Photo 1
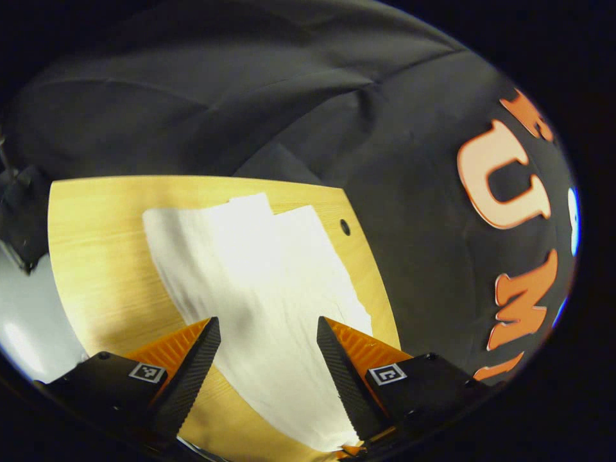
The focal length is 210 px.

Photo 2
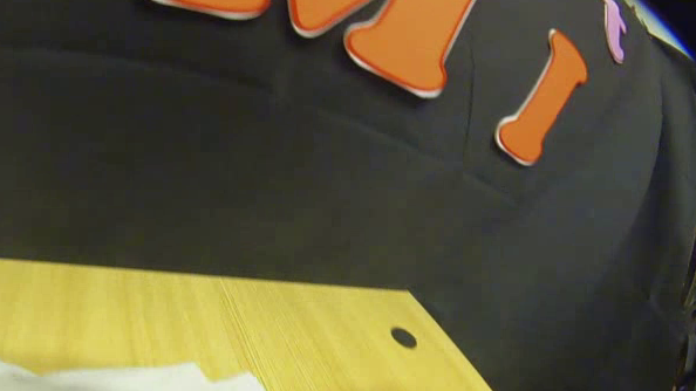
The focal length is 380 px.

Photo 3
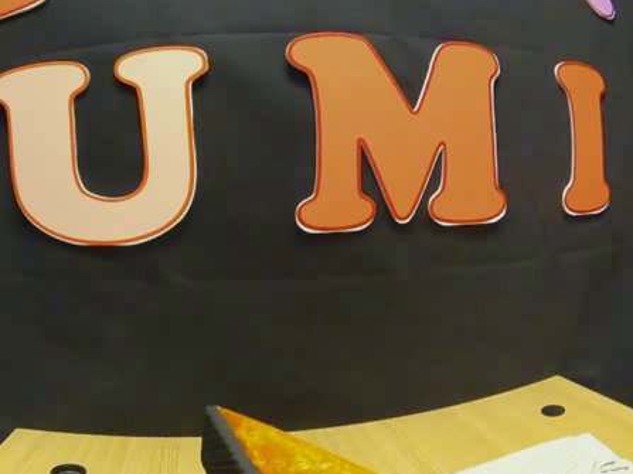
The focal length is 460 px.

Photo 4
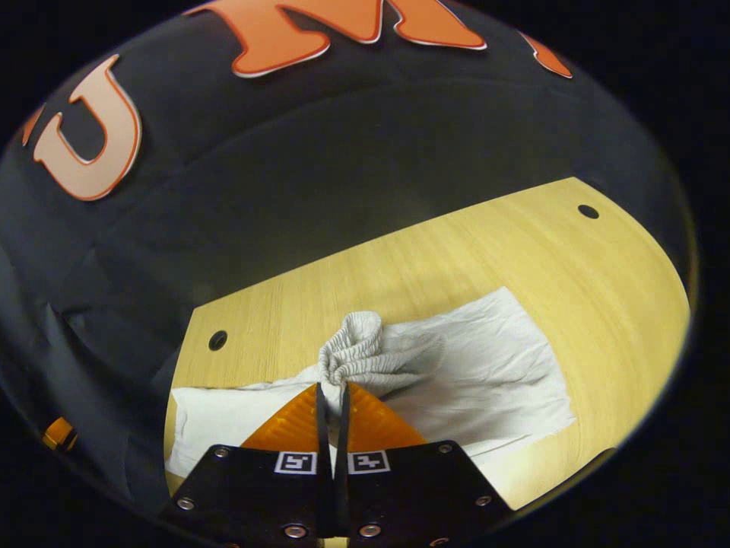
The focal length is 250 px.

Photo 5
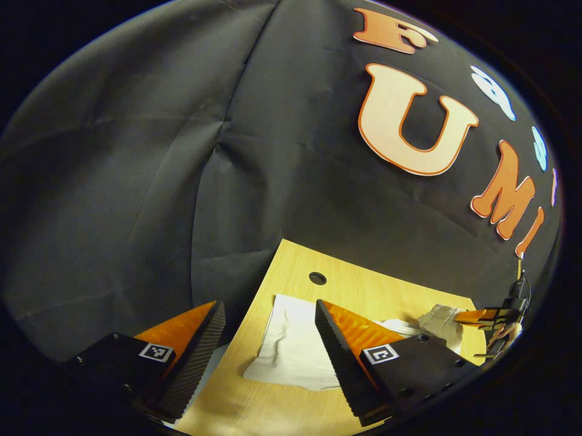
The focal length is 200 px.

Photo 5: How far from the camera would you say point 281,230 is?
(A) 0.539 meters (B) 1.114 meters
A
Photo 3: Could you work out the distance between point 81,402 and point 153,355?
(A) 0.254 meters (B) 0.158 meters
B
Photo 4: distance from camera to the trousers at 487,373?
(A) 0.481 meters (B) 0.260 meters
B
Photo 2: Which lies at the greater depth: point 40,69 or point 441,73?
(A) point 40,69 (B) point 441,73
B
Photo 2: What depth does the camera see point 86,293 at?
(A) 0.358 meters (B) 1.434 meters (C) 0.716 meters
A
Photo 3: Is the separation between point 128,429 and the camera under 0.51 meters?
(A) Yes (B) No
B
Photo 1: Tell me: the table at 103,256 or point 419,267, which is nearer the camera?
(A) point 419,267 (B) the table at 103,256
B
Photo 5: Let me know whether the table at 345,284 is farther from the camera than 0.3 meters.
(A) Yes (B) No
A
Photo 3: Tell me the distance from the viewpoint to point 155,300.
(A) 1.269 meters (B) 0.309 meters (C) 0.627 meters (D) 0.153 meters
C
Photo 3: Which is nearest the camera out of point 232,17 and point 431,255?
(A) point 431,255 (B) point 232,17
B
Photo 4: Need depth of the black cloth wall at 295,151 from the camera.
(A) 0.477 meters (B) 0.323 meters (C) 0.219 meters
B
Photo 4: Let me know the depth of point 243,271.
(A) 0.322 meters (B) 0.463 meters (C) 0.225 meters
B
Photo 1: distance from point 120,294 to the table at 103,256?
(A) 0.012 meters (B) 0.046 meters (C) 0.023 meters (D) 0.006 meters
B
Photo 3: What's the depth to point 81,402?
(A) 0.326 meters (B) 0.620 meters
B
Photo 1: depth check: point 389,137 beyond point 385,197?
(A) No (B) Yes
A
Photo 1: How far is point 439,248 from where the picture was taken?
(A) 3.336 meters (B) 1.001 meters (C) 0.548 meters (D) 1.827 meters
C
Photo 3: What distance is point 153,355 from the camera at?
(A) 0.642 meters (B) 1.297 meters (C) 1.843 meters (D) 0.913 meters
A
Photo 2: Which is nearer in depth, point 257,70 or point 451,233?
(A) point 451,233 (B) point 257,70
B
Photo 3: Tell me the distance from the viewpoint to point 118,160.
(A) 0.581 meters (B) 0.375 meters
A
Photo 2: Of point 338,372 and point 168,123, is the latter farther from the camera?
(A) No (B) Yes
A
